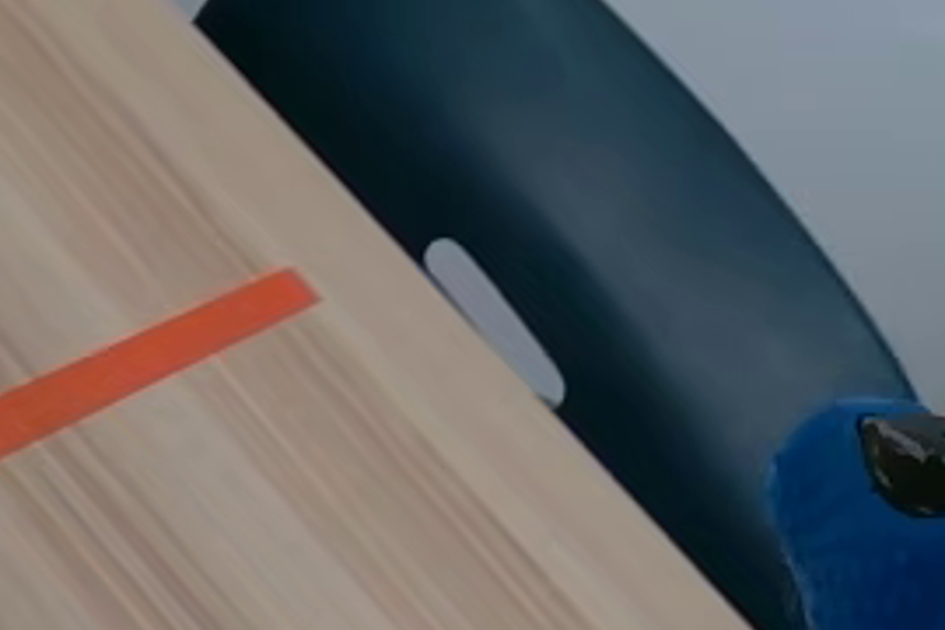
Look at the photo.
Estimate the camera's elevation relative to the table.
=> approx. 35.3 centimetres
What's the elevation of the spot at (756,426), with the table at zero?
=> approx. 1.7 centimetres
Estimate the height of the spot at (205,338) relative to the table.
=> approx. 0.0 centimetres
